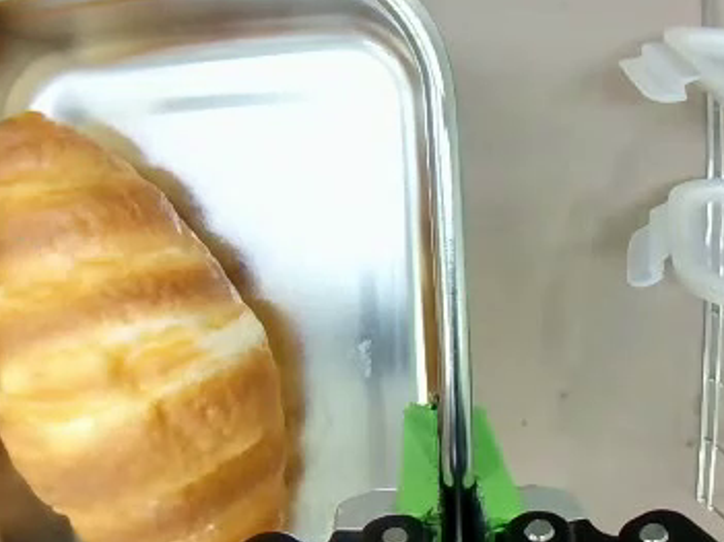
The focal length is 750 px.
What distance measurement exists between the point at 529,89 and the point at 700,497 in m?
0.25

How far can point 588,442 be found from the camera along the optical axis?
0.39 m

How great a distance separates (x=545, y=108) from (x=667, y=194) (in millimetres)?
80

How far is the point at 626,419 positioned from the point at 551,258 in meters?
0.10

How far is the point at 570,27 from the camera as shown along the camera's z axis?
1.210ft

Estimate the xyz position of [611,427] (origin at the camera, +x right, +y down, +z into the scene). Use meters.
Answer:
(0.136, 0.088, 0.391)

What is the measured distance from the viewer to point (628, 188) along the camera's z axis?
37.5cm

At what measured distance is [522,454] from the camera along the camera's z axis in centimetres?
39.7

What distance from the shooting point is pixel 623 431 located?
1.282ft

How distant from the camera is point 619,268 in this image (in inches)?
15.00

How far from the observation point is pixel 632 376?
1.269 ft

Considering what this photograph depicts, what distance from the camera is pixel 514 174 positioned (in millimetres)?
381

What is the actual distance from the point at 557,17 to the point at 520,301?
0.15 metres

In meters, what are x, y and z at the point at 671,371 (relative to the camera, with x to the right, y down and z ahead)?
(0.169, 0.057, 0.384)

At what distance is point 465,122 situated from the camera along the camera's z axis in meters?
0.38

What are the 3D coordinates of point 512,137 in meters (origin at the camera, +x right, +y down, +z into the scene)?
(0.078, -0.069, 0.379)

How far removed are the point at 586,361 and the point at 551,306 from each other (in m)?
0.04
